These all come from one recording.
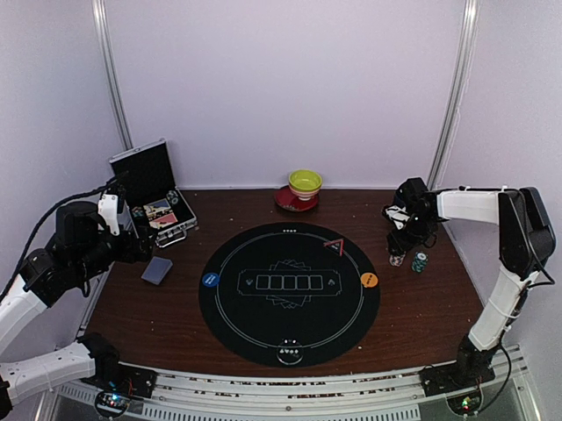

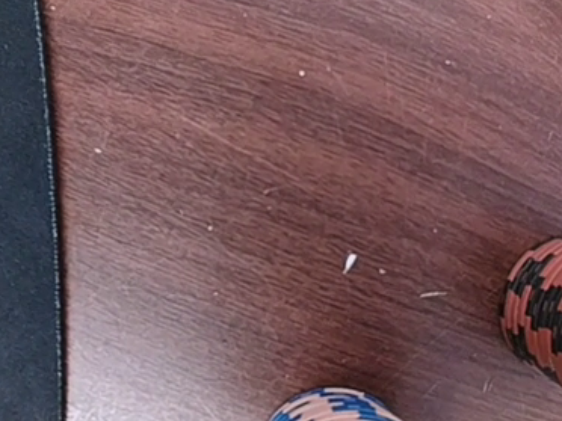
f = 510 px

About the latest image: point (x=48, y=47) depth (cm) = 13
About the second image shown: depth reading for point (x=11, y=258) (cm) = 13
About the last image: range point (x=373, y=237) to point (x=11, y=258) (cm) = 10
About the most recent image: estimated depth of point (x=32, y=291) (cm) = 13
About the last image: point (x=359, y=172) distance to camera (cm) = 13
